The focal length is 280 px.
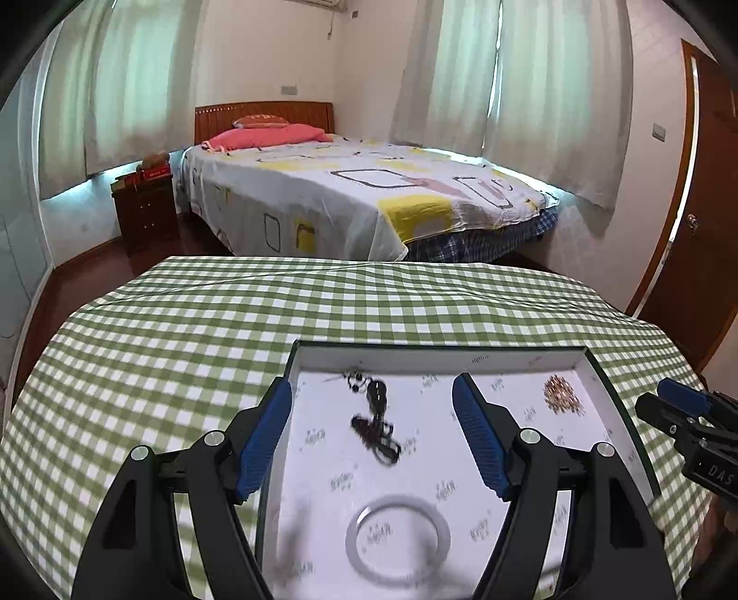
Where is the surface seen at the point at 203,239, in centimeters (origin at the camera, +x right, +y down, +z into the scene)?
(-114.1, -46.7, 162.1)

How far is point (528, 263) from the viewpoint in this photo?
1.624m

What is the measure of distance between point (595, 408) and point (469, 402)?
10.50 inches

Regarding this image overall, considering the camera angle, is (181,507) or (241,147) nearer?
(181,507)

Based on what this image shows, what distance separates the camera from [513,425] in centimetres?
7.9

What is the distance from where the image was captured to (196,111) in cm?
143.6

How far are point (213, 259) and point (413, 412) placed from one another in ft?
1.444

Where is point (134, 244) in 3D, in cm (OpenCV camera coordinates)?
(-161.8, -43.3, 137.6)

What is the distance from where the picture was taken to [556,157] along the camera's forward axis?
45.22 inches

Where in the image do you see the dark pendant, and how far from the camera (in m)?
(376, 417), 0.217 m

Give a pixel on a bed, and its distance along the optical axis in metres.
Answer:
(360, 194), 0.530 metres

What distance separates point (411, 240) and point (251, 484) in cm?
54.1

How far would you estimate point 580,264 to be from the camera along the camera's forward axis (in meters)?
1.373

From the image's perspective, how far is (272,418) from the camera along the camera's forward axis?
9.1cm

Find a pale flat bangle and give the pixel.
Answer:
(397, 537)

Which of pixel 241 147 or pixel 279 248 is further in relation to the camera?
pixel 241 147

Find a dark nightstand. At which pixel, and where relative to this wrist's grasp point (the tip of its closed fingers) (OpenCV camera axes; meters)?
(145, 214), offset (-1.506, -0.659, 1.216)

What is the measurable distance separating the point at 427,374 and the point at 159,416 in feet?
0.849

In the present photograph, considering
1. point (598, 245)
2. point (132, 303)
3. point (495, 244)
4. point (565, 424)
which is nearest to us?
point (565, 424)

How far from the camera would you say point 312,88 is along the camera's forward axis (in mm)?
2046

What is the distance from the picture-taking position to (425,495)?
0.556 feet
